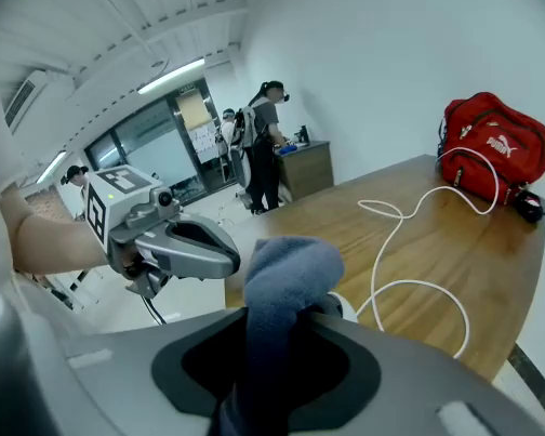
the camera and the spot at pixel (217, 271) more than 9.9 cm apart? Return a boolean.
true
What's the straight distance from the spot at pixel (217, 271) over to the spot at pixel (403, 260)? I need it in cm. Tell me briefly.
Going straight from the spot at pixel (217, 271) to the spot at pixel (403, 260) covers 30.1 cm.
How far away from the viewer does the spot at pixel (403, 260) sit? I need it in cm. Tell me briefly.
Relative to the camera, the spot at pixel (403, 260) sits at a depth of 23.9 cm.
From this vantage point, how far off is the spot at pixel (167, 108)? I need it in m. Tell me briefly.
Looking through the camera, the spot at pixel (167, 108) is about 3.070 m away.
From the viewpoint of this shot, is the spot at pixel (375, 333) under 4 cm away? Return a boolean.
false
